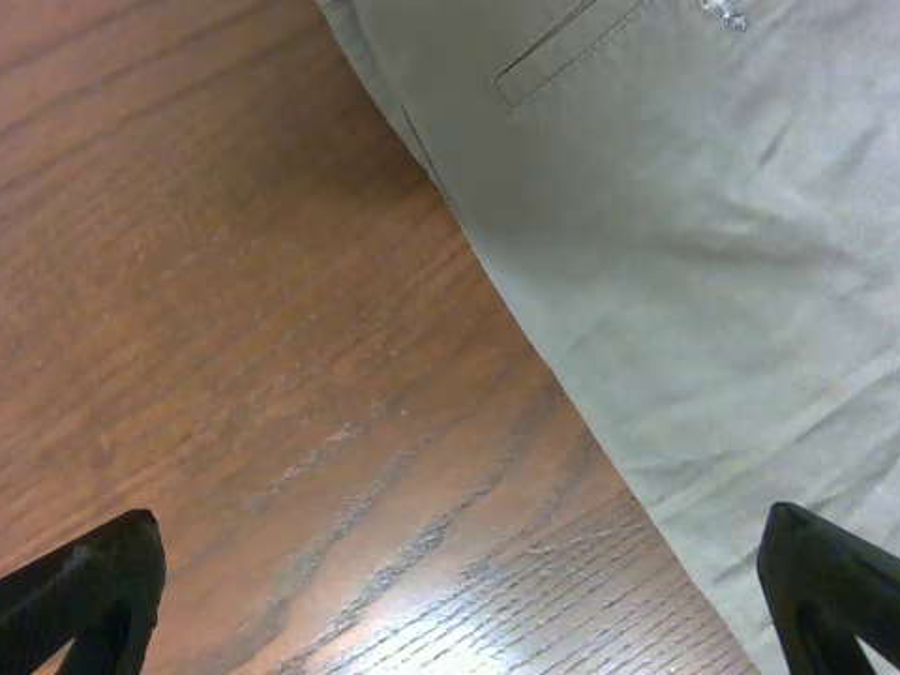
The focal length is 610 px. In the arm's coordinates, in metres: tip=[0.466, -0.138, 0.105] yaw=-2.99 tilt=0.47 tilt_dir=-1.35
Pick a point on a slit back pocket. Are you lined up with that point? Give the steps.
Slit back pocket: at (580, 40)
Spot straight below the gripper: (468, 452)
Offset right in the picture: about 0.034 m
Offset up in the picture: about 0.131 m
Picture right, in the arm's axes = (cos(yaw), sin(yaw)) = (cos(-2.99), sin(-2.99)) = (-0.989, -0.151)
Picture up, in the arm's axes = (-sin(yaw), cos(yaw)) = (0.151, -0.989)
Move = offset right * picture right + offset up * picture up = 0.034 * (-0.989, -0.151) + 0.131 * (0.151, -0.989) = (-0.014, -0.135) m
Target = tip + move = (0.466, -0.138) + (-0.014, -0.135) = (0.452, -0.273) m
Distance to move = sqrt((-0.014)^2 + (-0.135)^2) = 0.136 m
Lined up (within 0.02 m)? 0.136 >= 0.02, so no
